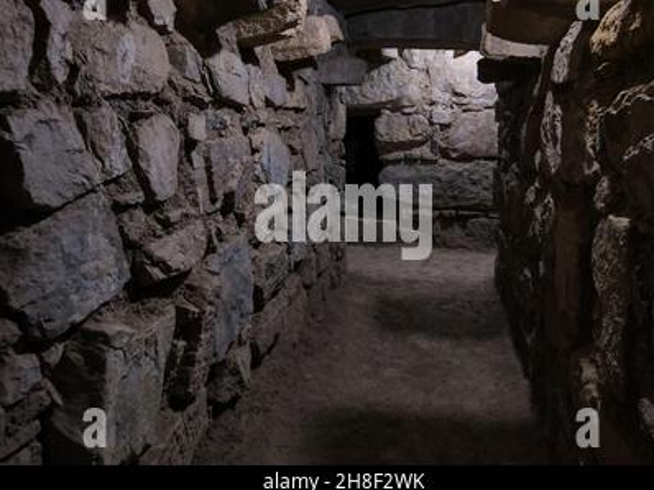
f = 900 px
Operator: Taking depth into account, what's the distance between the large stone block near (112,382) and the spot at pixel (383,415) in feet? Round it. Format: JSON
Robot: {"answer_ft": 3}
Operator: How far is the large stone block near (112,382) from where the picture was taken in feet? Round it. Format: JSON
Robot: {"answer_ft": 8}
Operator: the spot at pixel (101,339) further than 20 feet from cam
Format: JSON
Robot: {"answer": false}
